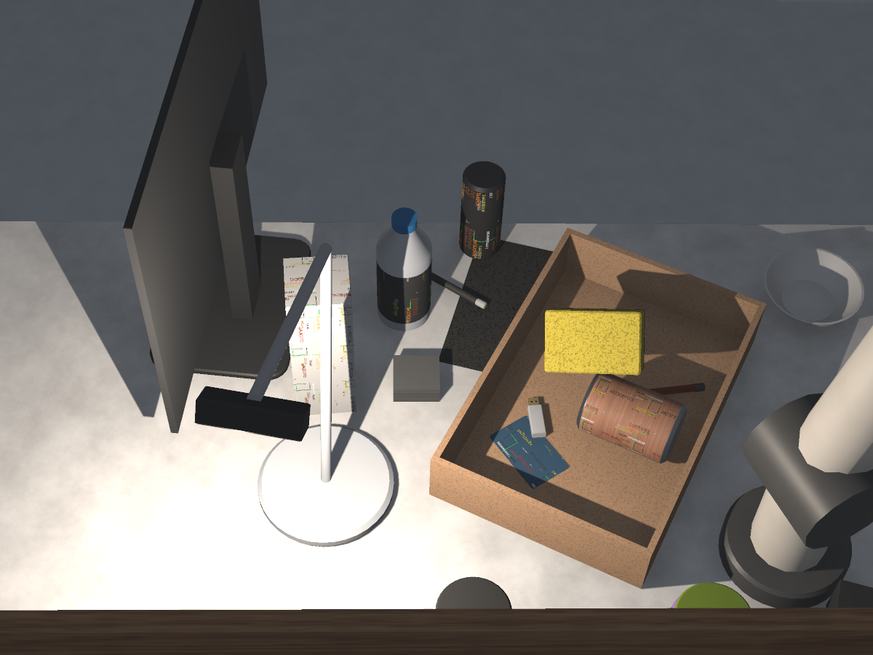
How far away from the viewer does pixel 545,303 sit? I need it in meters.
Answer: 1.79
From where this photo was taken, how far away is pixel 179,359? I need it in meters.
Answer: 1.49
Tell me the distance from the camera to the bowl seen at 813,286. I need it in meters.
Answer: 1.81
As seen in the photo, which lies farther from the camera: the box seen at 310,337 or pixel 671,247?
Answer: pixel 671,247
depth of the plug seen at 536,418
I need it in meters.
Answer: 1.67
